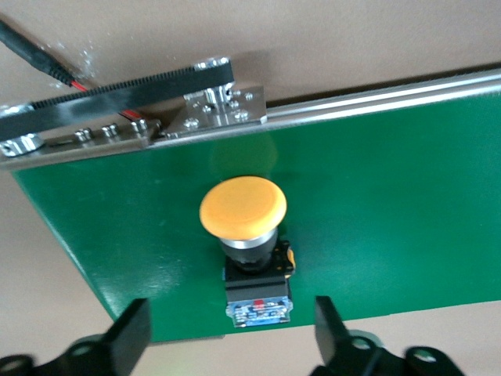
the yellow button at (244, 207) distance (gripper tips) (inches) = 2.4
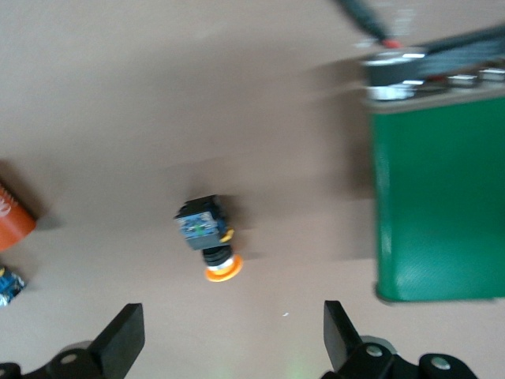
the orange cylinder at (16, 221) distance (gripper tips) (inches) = 10.6
